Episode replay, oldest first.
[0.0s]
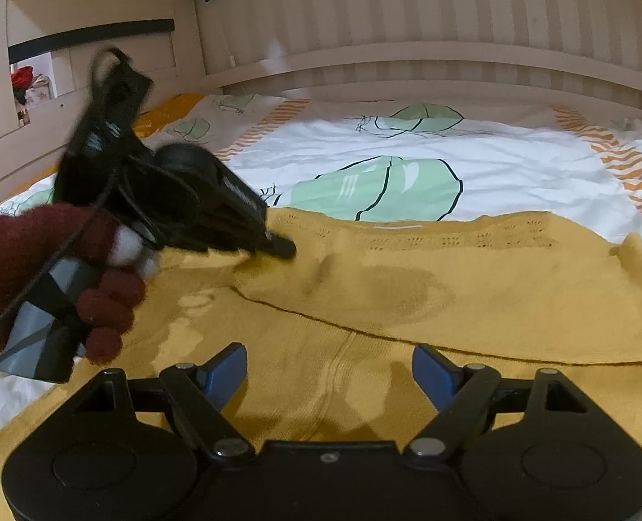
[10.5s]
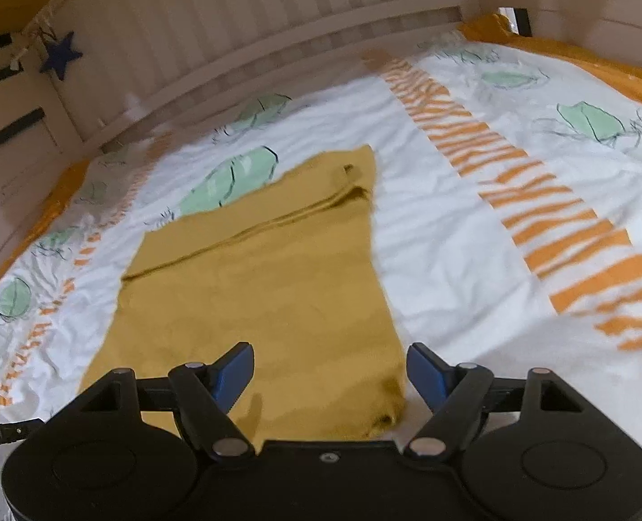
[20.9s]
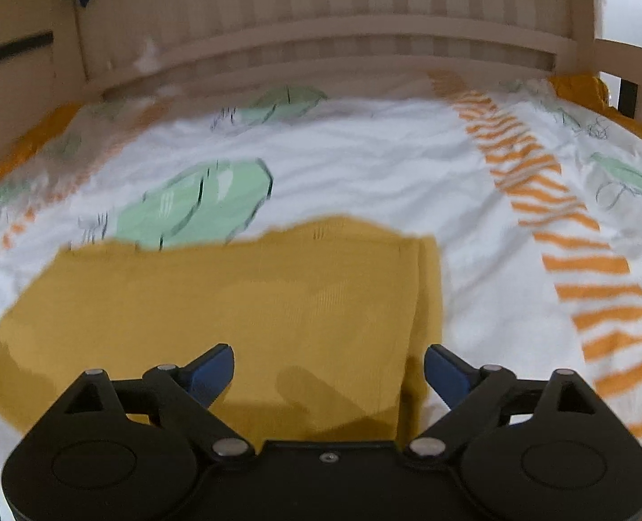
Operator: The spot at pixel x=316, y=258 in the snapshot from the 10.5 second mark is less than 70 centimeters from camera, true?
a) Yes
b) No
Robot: a) Yes
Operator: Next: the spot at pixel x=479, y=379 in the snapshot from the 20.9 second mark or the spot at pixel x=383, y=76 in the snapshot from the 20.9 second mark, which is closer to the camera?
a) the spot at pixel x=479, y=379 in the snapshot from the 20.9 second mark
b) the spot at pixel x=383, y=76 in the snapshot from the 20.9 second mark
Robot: a) the spot at pixel x=479, y=379 in the snapshot from the 20.9 second mark
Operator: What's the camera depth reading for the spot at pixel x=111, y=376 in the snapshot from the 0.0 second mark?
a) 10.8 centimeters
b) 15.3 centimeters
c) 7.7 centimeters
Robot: c) 7.7 centimeters
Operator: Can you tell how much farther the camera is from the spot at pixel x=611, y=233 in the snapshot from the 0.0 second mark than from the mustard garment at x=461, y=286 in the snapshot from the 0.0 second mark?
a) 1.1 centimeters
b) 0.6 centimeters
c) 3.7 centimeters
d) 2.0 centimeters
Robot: c) 3.7 centimeters
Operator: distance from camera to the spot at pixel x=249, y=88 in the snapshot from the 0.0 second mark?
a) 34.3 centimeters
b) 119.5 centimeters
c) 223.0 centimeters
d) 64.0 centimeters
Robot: b) 119.5 centimeters
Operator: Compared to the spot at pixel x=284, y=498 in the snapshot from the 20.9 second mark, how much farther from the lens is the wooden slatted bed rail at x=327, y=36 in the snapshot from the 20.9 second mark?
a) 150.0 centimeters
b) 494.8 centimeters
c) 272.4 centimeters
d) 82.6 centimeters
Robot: d) 82.6 centimeters
